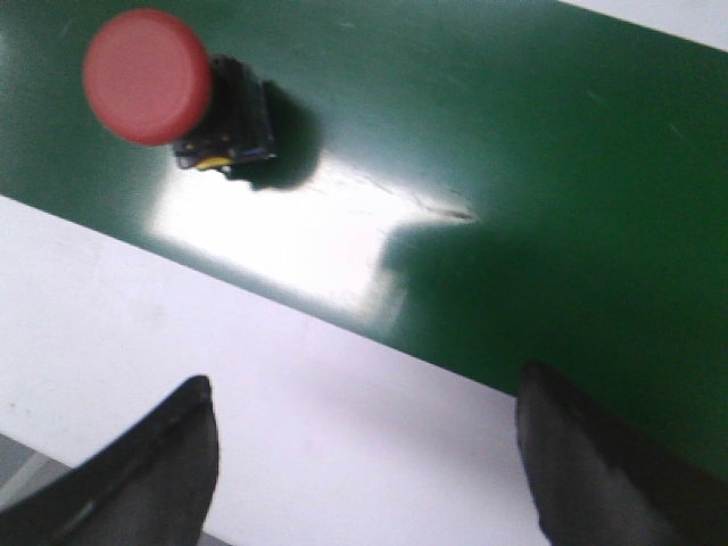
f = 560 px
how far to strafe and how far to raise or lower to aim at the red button Left: 2.4 inches, up: 2.5 inches
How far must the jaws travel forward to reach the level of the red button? ~2.7 inches
